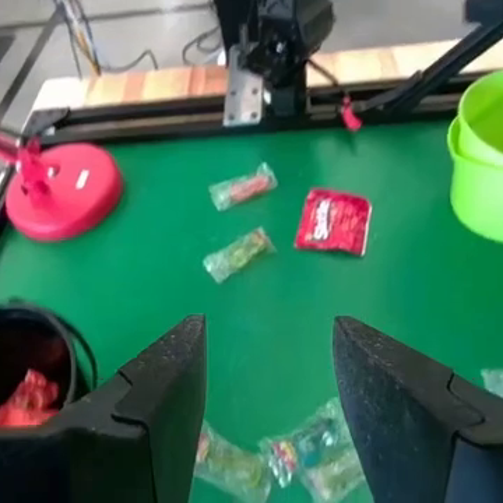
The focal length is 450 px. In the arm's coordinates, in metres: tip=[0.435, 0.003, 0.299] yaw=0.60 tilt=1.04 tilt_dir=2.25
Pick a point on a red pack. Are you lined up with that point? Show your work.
Red pack: pixel (333, 229)
Spot straight below the gripper: below the picture
Error right in the picture ≈ 0.062 m
Error up in the picture ≈ 0.279 m
Picture right, in the arm's axes = (cos(yaw), sin(yaw)) = (cos(0.60), sin(0.60)) = (0.825, 0.565)
Picture up, in the arm's axes = (-sin(yaw), cos(yaw)) = (-0.565, 0.825)
Move = error right × picture right + error up × picture up = 0.062 × (0.825, 0.565) + 0.279 × (-0.565, 0.825) = (-0.106, 0.265) m
Goal = tip + move = (0.435, 0.003) + (-0.106, 0.265) = (0.329, 0.268) m
Length of the move = √((-0.106)² + 0.265²) = 0.285 m
Lined up (within 0.02 m)? 0.285 ≥ 0.02, so no
